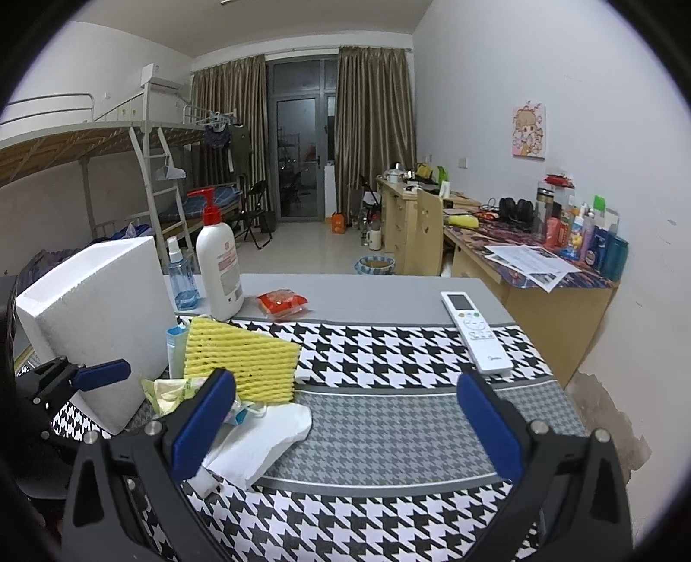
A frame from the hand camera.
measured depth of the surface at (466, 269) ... 31.1 inches
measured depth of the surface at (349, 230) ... 137.0 inches
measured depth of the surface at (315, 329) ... 14.5 inches
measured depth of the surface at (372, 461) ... 7.8 inches
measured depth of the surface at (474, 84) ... 52.5 inches
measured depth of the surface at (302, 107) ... 123.3 inches
